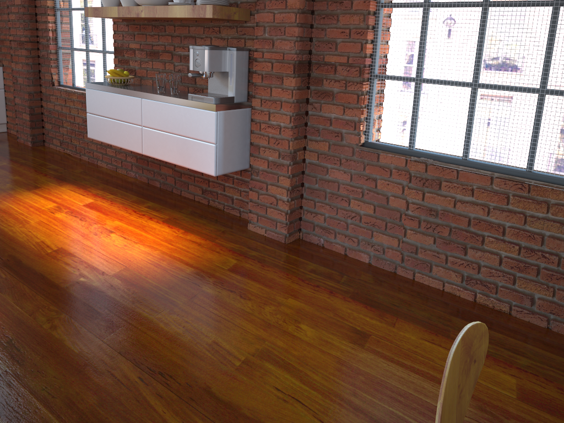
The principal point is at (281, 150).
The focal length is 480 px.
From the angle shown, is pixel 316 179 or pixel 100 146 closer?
pixel 316 179

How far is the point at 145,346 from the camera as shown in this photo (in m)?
2.04

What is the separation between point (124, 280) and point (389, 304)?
4.57 feet

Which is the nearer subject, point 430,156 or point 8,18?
point 430,156

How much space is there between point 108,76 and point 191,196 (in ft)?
3.91

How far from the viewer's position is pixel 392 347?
6.93 feet

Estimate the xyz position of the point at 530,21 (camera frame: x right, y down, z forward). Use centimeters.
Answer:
(301, -157, 589)

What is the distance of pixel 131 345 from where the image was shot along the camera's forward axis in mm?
2041

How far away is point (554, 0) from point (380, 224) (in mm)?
1438

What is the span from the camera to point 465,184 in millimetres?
2483

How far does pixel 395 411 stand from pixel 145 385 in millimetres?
923

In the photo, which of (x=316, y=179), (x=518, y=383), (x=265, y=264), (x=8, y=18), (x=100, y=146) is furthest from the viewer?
(x=8, y=18)

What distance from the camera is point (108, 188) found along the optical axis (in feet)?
13.5

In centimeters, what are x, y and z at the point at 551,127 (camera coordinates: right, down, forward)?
(332, -28, 596)

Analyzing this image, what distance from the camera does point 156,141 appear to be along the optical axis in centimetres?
356

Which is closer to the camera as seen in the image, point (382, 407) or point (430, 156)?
point (382, 407)

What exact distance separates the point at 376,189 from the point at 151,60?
2.27 metres

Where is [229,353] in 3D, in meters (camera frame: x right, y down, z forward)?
(-0.22, 0.85, 2.02)

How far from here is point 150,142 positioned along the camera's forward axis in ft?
11.9

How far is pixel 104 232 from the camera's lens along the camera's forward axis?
126 inches

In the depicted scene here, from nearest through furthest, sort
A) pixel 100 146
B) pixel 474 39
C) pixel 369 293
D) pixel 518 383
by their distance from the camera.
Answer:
1. pixel 518 383
2. pixel 369 293
3. pixel 100 146
4. pixel 474 39

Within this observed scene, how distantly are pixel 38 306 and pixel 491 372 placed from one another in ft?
6.69

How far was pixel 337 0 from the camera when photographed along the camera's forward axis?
2815mm
